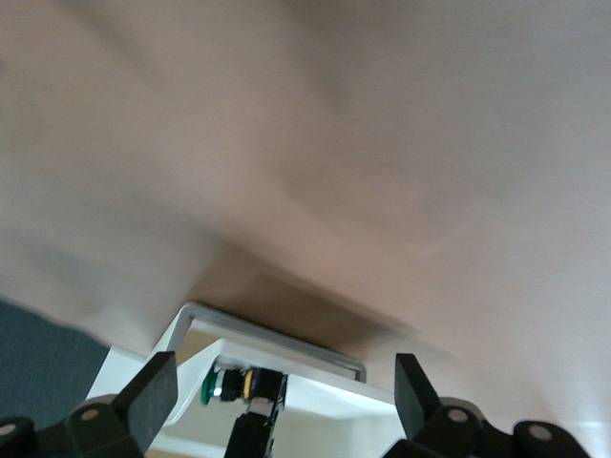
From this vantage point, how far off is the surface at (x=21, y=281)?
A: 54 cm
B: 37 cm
A: 54 cm
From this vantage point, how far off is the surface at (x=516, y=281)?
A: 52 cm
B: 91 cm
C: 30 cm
C: 30 cm
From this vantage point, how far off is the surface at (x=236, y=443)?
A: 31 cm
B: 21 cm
A: 31 cm
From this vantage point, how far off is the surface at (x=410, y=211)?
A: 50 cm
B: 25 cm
B: 25 cm
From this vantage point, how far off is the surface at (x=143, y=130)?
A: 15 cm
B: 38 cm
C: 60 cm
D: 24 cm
D: 24 cm
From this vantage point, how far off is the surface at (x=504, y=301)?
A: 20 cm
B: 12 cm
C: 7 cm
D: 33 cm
D: 33 cm
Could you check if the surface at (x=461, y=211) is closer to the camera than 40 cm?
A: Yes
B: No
A: Yes
